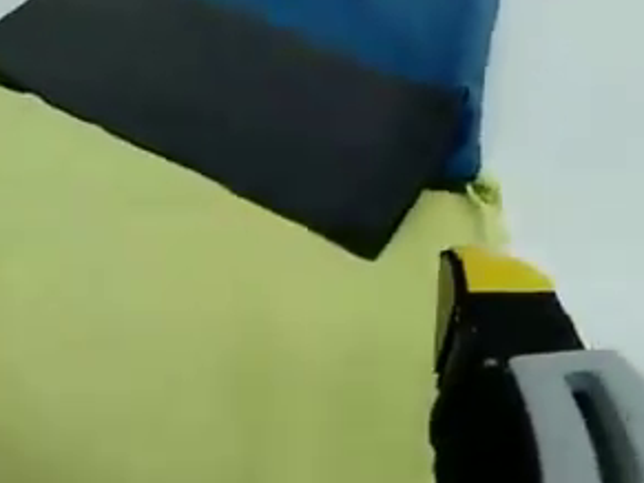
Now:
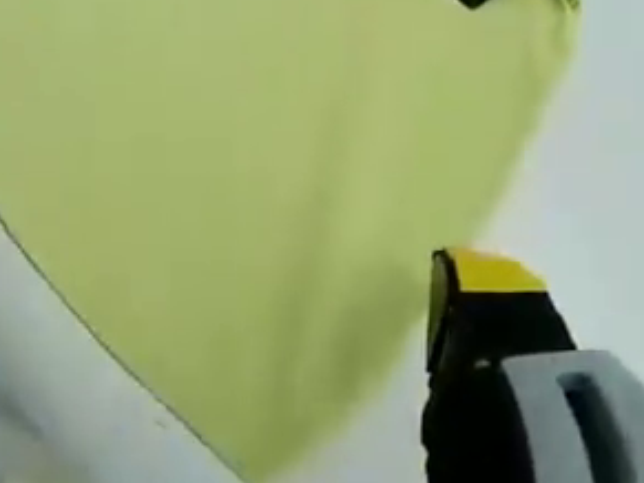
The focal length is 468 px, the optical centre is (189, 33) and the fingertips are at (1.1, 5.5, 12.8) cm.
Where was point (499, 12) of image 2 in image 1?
[405, 249]
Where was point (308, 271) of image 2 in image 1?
out of view
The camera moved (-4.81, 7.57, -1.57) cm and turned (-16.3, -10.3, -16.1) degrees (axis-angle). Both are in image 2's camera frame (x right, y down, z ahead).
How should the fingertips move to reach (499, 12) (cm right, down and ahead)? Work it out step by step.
In image 1: (405, 249)
Lens distortion: too large to triangulate
Estimated depth ≈ 18.1 cm
Right of the camera ≈ 14.2 cm
Down from the camera ≈ -1.0 cm
Offset = (right, down, depth) − fingertips = (14.2, -1.0, 18.1) − (1.1, 5.5, 12.8) = (13.1, -6.5, 5.3) cm
Between the fingers? no
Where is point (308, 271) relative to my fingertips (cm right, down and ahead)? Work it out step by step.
In image 1: out of view, so can't triangulate
Estimated depth ≈ 13.5 cm
Right of the camera ≈ 3.9 cm
Down from the camera ≈ 7.7 cm
Offset = (right, down, depth) − fingertips = (3.9, 7.7, 13.5) − (1.1, 5.5, 12.8) = (2.8, 2.2, 0.7) cm
Between the fingers? no
